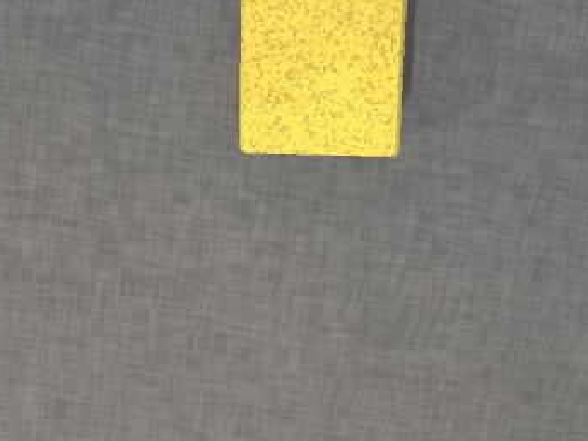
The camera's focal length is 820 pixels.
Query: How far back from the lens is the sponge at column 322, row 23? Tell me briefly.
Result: Close to 33.2 cm.
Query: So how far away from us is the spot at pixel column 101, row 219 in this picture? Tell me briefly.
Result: That's 38.7 cm.
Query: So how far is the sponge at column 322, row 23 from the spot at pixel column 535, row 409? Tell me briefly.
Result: Close to 21.9 cm.
